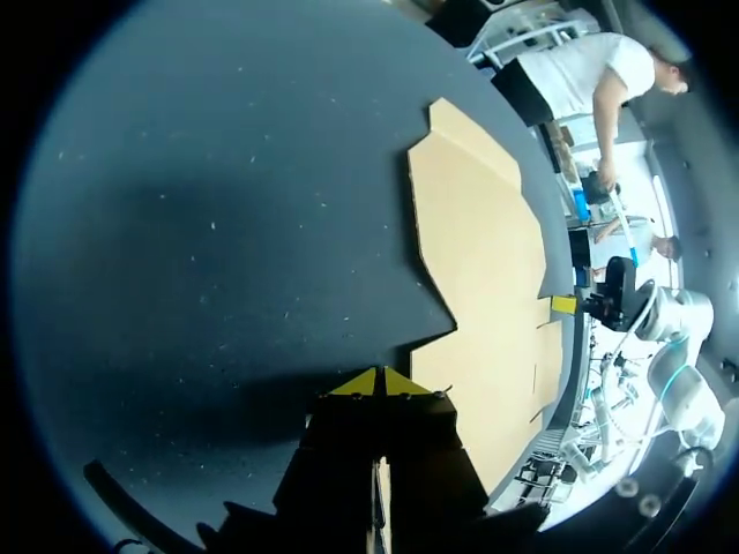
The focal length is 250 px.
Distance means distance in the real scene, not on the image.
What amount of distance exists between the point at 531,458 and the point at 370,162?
89.18 inches

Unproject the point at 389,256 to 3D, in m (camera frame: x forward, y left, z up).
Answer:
(0.119, -0.005, 0.014)

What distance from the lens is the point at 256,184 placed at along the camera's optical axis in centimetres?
8.0

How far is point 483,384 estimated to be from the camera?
170 millimetres

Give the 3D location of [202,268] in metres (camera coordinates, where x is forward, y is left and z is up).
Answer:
(0.067, 0.061, 0.006)

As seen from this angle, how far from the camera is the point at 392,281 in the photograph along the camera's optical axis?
0.388 ft

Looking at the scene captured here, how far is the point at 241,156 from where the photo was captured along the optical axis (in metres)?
0.08

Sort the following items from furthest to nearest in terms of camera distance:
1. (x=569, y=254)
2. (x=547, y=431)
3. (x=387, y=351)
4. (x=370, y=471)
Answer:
(x=547, y=431) → (x=569, y=254) → (x=387, y=351) → (x=370, y=471)

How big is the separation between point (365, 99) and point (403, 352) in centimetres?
14.9

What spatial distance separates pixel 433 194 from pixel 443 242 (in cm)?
3.2

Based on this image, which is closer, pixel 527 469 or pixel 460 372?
pixel 460 372

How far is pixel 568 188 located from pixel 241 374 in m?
1.70

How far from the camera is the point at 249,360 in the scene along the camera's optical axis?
0.247 feet

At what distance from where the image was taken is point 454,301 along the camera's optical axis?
14.8 centimetres

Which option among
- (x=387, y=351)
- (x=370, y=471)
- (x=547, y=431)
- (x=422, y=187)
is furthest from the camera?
(x=547, y=431)

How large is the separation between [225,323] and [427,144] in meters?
0.16

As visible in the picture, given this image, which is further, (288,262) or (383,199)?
(383,199)

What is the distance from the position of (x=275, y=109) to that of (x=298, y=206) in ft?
0.17

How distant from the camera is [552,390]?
11.24 inches

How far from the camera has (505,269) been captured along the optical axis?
8.00 inches

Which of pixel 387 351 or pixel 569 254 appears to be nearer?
pixel 387 351

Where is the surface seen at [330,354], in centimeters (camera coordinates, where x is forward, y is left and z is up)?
(9.6, 2.0, -2.9)

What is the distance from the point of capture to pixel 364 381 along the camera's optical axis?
9.2 centimetres
